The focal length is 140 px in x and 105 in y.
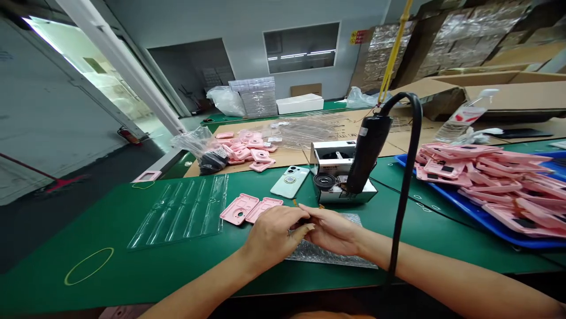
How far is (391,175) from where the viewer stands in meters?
0.442

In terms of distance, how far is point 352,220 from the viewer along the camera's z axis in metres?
0.328

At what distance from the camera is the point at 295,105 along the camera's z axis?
3.686ft

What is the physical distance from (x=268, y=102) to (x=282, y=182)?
0.977 metres

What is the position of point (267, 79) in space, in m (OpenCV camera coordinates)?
(-0.074, -0.775, 0.973)

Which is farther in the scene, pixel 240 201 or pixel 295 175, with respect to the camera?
pixel 295 175

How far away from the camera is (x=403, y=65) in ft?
11.631

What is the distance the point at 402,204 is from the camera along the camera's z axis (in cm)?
16.6

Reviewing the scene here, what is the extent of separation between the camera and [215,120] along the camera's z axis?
1314 millimetres

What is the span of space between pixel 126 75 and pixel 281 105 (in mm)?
881

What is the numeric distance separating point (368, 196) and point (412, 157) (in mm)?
250

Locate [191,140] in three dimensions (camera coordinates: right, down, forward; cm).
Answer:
(-30.0, -10.1, 47.8)

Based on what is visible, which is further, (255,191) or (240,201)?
(255,191)

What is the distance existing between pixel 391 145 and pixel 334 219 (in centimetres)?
58.1

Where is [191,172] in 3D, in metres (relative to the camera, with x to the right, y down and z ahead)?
(-0.369, 0.058, 0.586)

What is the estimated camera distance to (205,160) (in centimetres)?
51.4

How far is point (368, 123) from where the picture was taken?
0.207m

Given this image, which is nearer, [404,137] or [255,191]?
[255,191]

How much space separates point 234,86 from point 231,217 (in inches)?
43.76

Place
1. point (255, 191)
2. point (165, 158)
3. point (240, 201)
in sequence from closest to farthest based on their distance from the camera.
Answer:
point (240, 201) → point (255, 191) → point (165, 158)

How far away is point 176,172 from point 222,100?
3.027 ft

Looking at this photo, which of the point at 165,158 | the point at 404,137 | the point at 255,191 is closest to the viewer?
the point at 255,191

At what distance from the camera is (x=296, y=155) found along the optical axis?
0.590 metres
